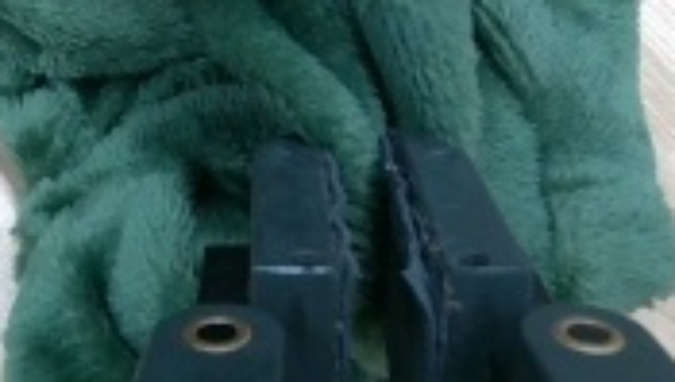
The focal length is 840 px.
(1) Depth to the point at x=352, y=206, please.
[1] 156 millimeters
[2] 250 millimeters
[3] 97 millimeters
[4] 401 millimeters
Solution: [3]
(2) I want the one farther from the camera, the point at x=202, y=241 or the point at x=202, y=380.
[1] the point at x=202, y=241
[2] the point at x=202, y=380
Solution: [1]
(3) What's the camera depth reading for the point at x=52, y=314?
[1] 51 millimeters
[2] 96 millimeters
Solution: [2]
(4) So how far away from us is the point at x=568, y=279 in this picture?
[1] 111 millimeters
[2] 222 millimeters
[3] 56 millimeters
[4] 28 millimeters
Solution: [1]
(5) What's the z-distance of the point at x=302, y=5 from the camera?
[1] 102 millimeters
[2] 38 millimeters
[3] 62 millimeters
Solution: [1]
(6) Tell me the distance from the viewpoint to the point at x=322, y=9.
[1] 151 millimeters
[2] 68 millimeters
[3] 101 millimeters
[4] 224 millimeters
Solution: [3]
